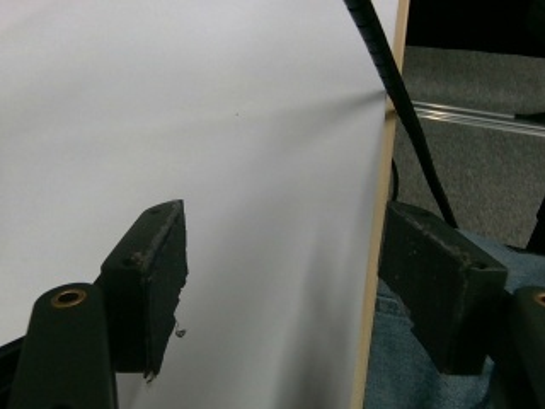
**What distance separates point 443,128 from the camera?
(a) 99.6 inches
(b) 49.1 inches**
b

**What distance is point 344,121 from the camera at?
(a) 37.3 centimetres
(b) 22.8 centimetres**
b

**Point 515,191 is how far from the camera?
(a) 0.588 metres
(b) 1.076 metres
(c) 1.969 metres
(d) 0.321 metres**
b

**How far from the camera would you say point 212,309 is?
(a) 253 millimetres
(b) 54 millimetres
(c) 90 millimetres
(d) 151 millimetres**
d

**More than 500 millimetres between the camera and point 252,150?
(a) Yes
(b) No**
b

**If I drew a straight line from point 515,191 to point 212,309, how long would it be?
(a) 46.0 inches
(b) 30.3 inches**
a

